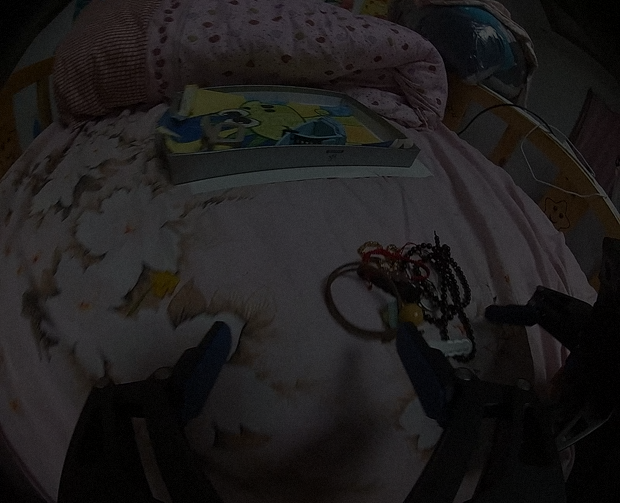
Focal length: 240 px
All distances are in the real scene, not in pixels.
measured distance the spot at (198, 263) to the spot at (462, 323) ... 8.6 inches
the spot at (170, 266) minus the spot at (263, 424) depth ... 1.7 inches
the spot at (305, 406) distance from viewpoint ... 4.4 inches
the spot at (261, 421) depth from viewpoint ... 3.9 inches
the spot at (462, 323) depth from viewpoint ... 6.8 inches
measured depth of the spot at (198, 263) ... 5.9 inches
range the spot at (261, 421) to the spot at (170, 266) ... 4.5 inches
